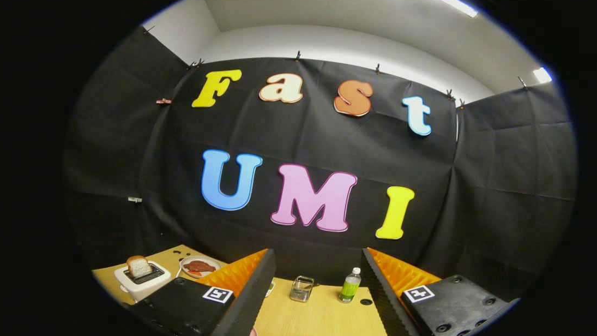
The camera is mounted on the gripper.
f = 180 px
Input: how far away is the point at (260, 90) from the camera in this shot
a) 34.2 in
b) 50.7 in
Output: a
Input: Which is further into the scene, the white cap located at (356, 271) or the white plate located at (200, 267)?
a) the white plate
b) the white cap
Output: a
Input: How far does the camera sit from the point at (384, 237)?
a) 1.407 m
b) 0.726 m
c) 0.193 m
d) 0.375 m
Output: b
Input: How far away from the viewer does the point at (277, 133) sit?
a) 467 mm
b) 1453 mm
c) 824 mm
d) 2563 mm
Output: c
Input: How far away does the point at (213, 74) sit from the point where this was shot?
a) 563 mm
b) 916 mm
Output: b
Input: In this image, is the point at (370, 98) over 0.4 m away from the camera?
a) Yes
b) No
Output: a
